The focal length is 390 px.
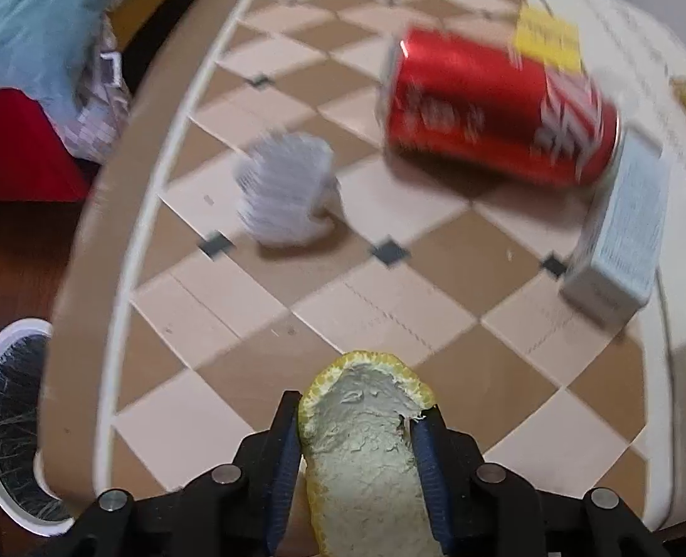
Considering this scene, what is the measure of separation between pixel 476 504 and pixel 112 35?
0.589 m

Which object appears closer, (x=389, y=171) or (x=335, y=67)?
(x=389, y=171)

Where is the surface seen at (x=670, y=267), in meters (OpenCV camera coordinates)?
(0.193, -0.010, 0.167)

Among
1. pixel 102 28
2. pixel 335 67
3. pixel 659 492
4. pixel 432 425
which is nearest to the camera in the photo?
pixel 432 425

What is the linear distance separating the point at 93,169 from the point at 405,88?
0.662m

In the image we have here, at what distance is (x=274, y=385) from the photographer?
15.3cm

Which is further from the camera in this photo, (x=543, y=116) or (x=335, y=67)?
(x=335, y=67)

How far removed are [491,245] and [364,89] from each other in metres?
0.122

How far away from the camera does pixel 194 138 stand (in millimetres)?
205

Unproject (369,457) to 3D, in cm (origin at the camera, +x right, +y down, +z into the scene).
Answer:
(0.7, 5.2, 10.4)

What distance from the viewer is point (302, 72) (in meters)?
0.223

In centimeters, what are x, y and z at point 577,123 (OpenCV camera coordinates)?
(9.9, -6.8, 13.3)

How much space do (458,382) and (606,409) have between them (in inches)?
3.05

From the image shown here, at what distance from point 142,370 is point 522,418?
170 millimetres

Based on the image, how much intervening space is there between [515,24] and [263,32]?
0.209m

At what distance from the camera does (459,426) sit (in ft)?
0.472

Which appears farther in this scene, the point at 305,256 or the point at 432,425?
the point at 305,256

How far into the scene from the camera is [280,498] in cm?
7.5

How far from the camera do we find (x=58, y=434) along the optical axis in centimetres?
14.4

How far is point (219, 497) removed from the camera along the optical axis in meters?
0.064

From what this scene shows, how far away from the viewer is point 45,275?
662 mm

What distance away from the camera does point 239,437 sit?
145 millimetres

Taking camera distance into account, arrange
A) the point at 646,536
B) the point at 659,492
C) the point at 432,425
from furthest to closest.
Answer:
1. the point at 659,492
2. the point at 432,425
3. the point at 646,536
